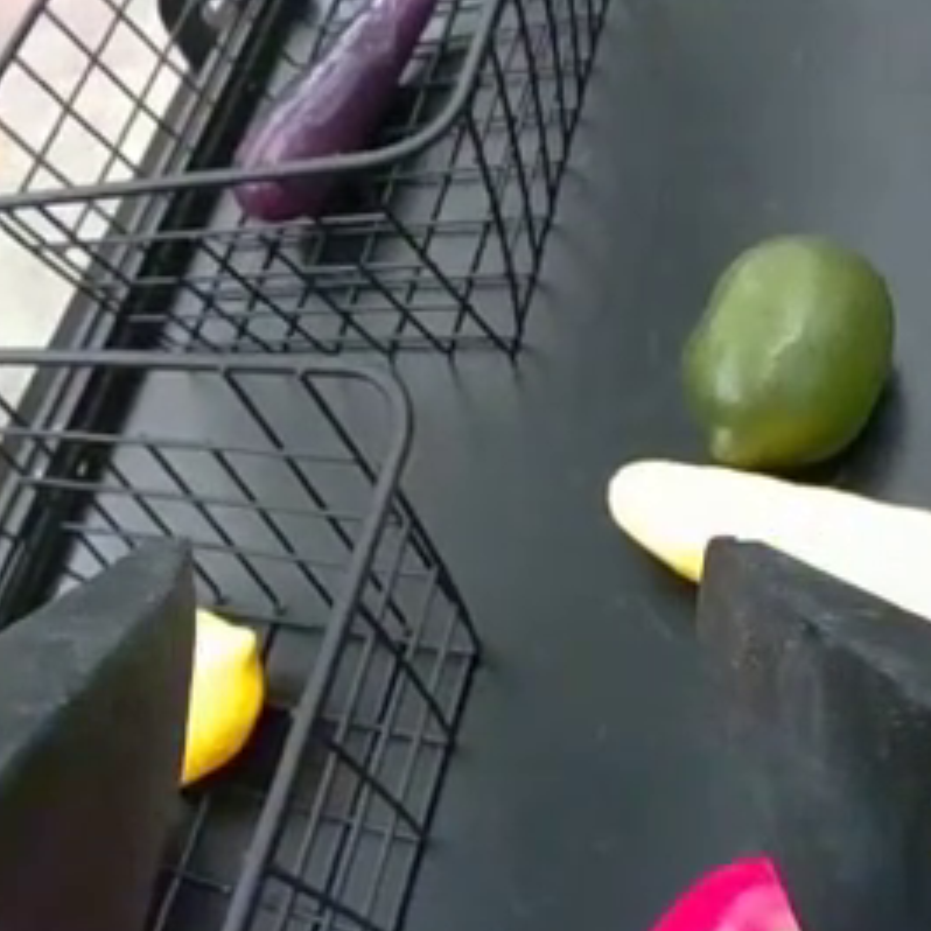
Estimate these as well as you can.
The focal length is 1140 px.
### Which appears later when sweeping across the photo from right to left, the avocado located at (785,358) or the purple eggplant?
the purple eggplant

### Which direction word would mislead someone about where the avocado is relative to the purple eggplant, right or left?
left

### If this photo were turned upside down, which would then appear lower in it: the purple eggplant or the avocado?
the purple eggplant

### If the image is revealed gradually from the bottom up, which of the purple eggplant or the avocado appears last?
the purple eggplant

